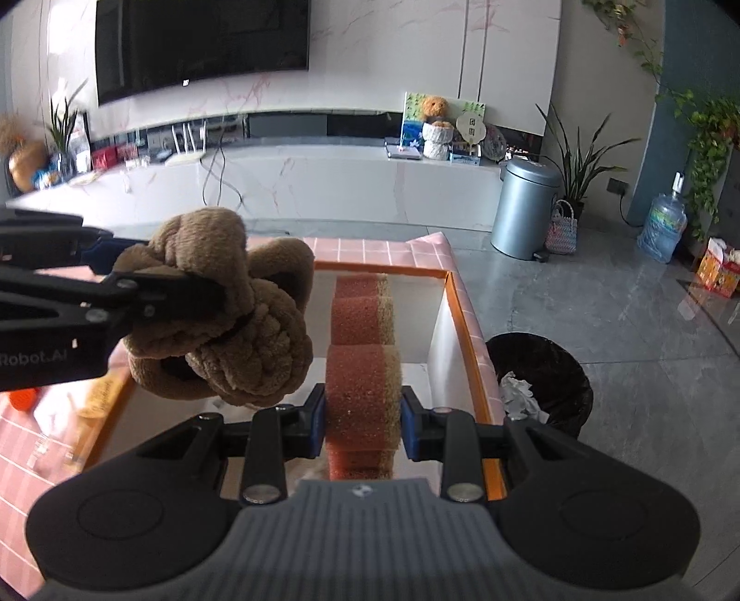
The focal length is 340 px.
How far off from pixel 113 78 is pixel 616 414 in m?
2.472

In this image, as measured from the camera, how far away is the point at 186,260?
0.409 feet

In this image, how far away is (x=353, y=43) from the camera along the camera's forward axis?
1.199m

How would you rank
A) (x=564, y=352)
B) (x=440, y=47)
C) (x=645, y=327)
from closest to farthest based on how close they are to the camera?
(x=564, y=352)
(x=645, y=327)
(x=440, y=47)

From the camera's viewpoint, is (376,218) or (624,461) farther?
(376,218)

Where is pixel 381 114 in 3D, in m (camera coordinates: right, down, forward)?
(0.080, -0.915, 1.431)

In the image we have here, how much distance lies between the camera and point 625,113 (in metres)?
1.249

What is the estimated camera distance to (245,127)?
4.768 ft

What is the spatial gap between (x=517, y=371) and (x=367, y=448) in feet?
2.051

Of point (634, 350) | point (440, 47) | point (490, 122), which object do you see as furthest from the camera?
point (490, 122)

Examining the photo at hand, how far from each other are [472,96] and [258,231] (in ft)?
3.826

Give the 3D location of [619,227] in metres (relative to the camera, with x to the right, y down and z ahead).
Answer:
(1.569, -0.518, 1.670)

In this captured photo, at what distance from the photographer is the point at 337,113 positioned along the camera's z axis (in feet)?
4.681

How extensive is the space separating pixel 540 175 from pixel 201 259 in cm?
133.6

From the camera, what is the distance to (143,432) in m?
0.173

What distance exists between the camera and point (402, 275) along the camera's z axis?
27.4 cm

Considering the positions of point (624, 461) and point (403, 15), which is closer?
point (624, 461)

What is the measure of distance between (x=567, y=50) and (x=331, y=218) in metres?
1.487

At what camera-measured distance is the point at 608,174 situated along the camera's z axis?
4.897 feet

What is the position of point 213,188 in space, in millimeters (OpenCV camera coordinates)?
(-678, -553, 1391)

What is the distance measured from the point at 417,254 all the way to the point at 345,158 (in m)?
0.993

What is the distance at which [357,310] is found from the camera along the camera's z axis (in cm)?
15.1

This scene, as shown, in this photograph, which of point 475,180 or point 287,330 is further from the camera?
point 475,180
